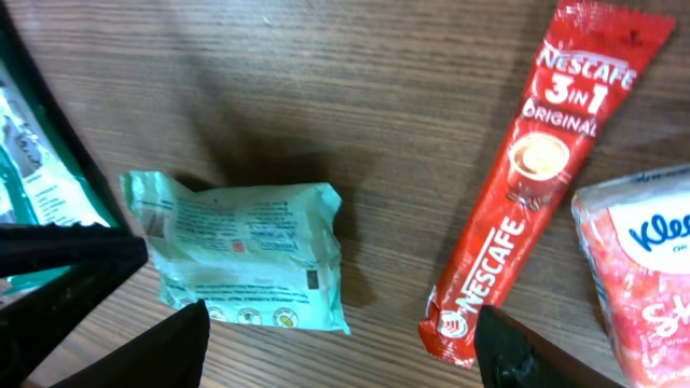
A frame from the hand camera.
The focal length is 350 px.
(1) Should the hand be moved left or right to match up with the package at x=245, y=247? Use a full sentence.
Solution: From the hand's current position, the package at x=245, y=247 is to the left.
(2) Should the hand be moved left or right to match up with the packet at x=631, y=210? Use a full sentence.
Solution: From the hand's current position, the packet at x=631, y=210 is to the right.
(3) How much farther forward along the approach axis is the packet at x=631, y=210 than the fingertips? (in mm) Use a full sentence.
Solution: Measured along the approach axis, the fingertips are short of the packet at x=631, y=210 by 26 mm.
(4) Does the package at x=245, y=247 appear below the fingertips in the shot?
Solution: No.
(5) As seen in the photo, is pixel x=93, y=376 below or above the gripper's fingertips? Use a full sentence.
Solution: Pixel x=93, y=376 appears below the gripper's fingertips in the photo.
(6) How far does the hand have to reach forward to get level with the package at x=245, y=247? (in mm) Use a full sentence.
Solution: The approach-axis offset between the TCP and the package at x=245, y=247 is 65 mm.
